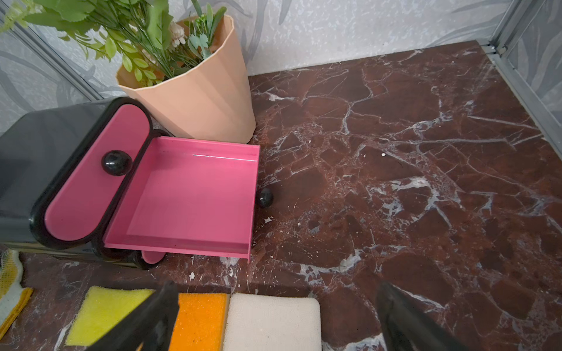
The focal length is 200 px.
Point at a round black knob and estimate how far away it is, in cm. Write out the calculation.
Location: (116, 163)
Edges: (116, 150), (116, 176)
Size in the image = 176 − 150 = 26 px
Physical size ≈ 3.0 cm
Depth = focal length × physical size / size in the image = 200 × 3.0 / 26 = 23.1 cm
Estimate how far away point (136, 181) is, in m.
0.291
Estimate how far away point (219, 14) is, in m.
0.318
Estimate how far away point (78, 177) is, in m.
0.217
